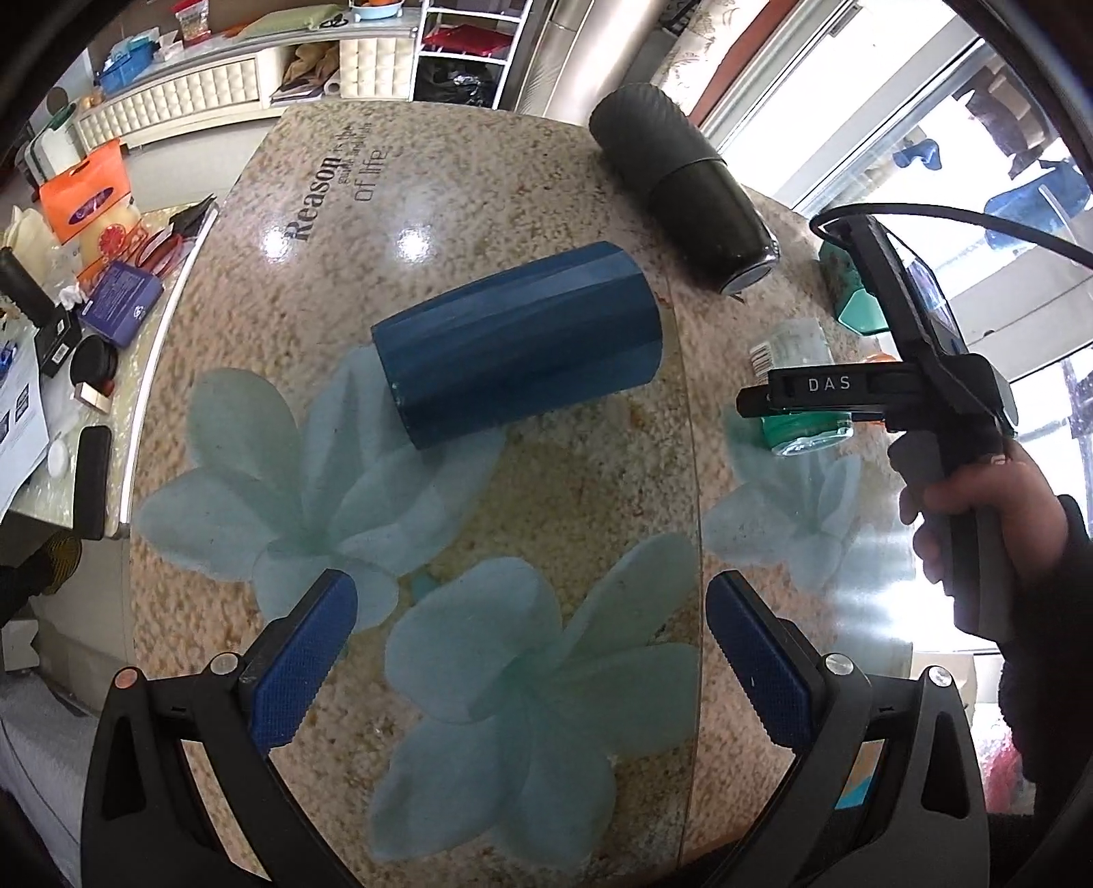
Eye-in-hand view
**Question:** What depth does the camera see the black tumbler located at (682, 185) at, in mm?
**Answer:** 226 mm, roughly.

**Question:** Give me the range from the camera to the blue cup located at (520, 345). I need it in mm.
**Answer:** Roughly 157 mm.

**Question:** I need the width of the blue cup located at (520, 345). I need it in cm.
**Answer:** I'd say 6.4 cm.

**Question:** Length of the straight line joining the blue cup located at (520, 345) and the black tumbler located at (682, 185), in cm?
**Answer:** The distance is about 18.5 cm.

